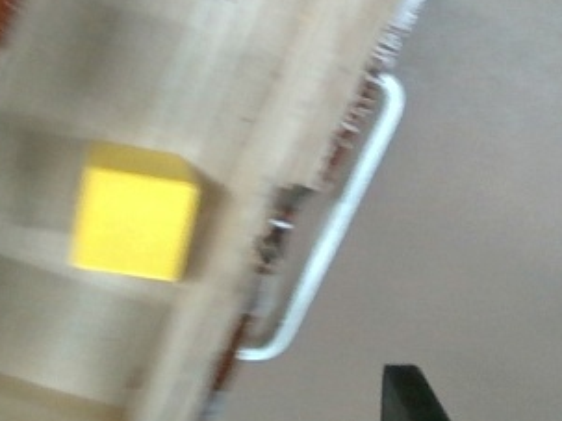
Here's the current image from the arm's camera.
[request] From which side of the photo should a sideways-moving cover start so that the handle stays visible longer than the yellow block near x=138, y=201, right or left?
A: left B: right
[reply] A
[request] Tap the handle on its left side, camera view. Does the handle end up closer or farther, relative to the yellow block near x=138, y=201?
A: farther B: closer
[reply] A
